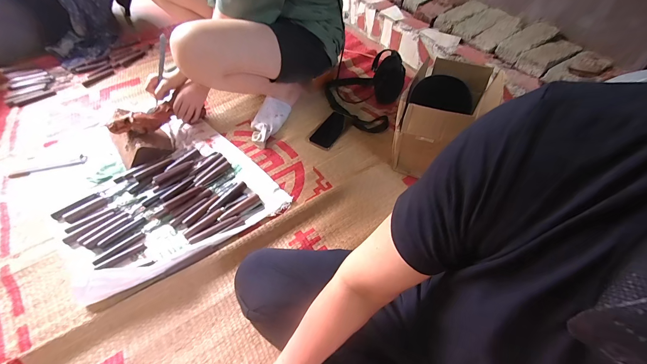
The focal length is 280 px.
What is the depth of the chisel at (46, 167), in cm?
78.7
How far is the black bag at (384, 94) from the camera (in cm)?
94.7
